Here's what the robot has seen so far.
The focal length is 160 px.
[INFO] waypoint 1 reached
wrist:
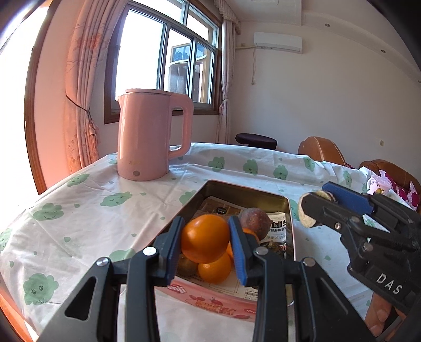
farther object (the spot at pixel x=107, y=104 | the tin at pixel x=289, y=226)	the spot at pixel x=107, y=104
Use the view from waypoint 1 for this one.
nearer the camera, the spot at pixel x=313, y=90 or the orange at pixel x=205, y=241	the orange at pixel x=205, y=241
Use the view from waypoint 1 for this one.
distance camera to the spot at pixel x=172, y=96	13.2in
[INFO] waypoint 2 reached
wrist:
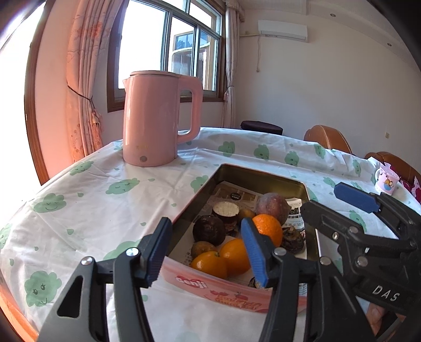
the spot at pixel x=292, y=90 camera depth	75.2in
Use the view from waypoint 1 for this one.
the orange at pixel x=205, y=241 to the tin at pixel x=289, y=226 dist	5.9in
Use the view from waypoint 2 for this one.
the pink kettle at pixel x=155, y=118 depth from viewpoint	12.3in
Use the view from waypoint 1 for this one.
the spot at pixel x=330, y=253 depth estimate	7.1in
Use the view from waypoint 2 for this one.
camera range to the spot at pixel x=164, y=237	3.8in
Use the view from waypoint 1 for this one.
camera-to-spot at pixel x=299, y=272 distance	2.4in
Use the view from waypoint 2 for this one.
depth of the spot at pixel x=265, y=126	78.4in
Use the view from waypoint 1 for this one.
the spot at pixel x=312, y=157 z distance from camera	54.3in
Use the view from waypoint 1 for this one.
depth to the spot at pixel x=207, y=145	19.3in
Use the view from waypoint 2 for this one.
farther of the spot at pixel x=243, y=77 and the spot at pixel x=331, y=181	the spot at pixel x=243, y=77
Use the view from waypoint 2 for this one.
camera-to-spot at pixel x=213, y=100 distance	77.5in
